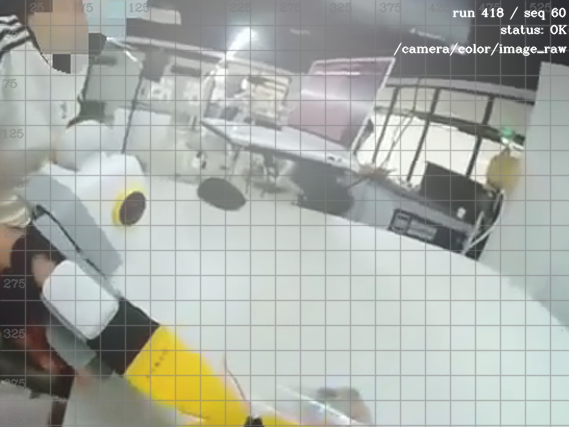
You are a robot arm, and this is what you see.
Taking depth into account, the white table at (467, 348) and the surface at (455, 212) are 258.9 cm apart.
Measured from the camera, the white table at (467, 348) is 34.0 cm away.
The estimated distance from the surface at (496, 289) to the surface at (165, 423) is 88.2 cm.
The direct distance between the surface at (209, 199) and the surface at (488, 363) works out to 50.0 cm.
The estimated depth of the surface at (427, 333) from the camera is 34.2 cm.
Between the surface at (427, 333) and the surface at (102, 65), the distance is 604.4 cm.
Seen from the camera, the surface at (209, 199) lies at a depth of 53.4 cm.
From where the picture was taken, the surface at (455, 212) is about 257.1 cm away.
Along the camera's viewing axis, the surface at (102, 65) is 453.0 cm out.
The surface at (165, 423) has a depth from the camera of 13.4 cm.
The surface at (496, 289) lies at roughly 72.0 cm from the camera.
